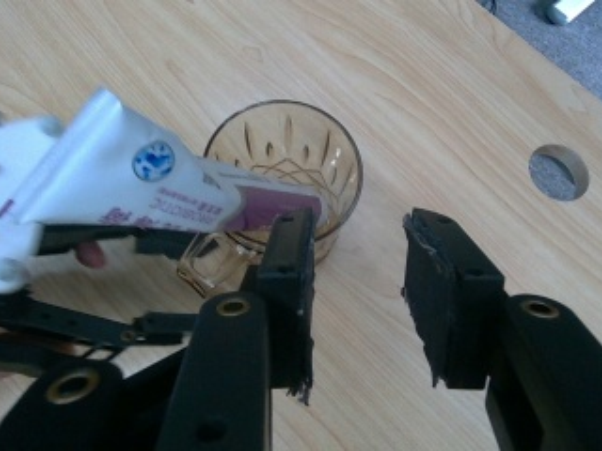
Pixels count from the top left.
Report the depth value at the surface at (x=548, y=222). -> I'd say 30.4 cm.
60 cm: is the surface at (x=104, y=77) farther than that from the camera? -> No
The surface at (x=401, y=74) and the surface at (x=392, y=401): which one is nearer to the camera? -> the surface at (x=392, y=401)
